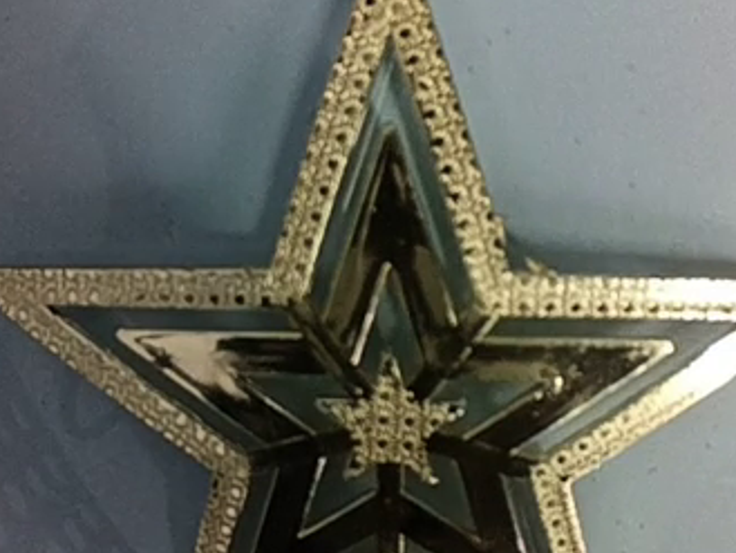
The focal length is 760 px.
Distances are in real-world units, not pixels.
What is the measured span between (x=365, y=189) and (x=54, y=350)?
0.039 m

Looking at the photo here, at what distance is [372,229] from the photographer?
0.074m

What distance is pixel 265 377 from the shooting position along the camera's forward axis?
7.8 cm

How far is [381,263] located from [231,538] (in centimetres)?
3.6

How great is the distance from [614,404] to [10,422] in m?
0.071

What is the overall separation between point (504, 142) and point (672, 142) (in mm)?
17

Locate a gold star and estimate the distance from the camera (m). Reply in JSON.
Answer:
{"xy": [403, 321], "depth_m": 0.076}

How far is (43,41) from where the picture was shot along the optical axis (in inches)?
2.93

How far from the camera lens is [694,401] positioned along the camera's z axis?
0.074 meters

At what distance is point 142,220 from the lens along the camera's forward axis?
0.079 metres

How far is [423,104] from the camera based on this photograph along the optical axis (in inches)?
2.71

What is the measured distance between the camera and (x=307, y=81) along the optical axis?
0.242 ft

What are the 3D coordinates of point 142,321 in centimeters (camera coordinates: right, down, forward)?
(-2.3, 0.5, 7.7)

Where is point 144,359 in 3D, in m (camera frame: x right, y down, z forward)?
(-0.024, 0.009, 0.078)

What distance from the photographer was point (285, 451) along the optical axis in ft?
0.265
